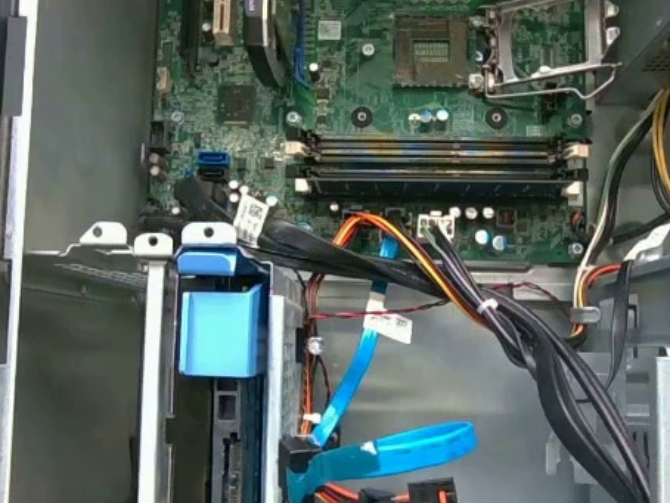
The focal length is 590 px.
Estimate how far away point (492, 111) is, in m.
0.32
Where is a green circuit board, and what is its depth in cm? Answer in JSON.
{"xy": [360, 8], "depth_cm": 33.2}
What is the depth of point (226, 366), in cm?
18.1
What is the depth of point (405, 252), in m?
0.29
